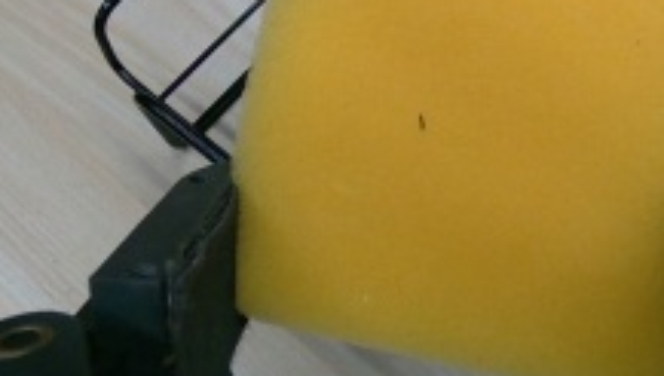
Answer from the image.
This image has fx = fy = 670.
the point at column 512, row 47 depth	0.088 m
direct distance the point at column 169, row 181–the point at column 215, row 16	0.068 m
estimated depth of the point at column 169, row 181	0.235 m
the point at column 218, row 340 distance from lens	0.086 m
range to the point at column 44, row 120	0.246 m
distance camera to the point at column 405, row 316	0.090 m
